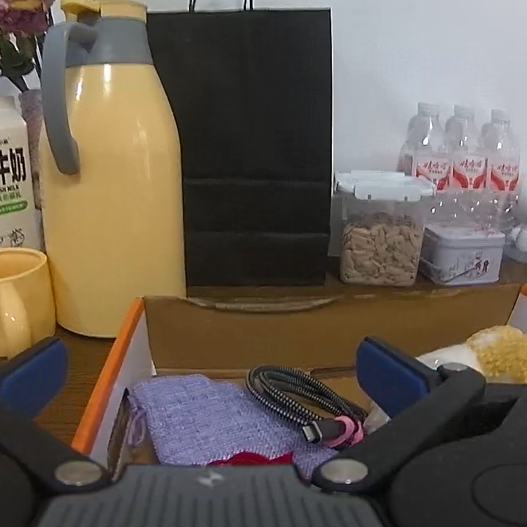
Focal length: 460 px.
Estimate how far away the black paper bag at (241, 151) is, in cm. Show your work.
Actual size ≈ 32.8 cm
Endpoints: (239, 9), (243, 286)
Size in pixels = √((243 - 239)² + (286 - 9)²) = 277 px
Depth = focal length × actual size / size in pixels = 460 × 32.8 / 277 = 54.5 cm
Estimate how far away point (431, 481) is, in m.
0.05
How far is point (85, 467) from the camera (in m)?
0.06
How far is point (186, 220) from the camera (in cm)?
53.7
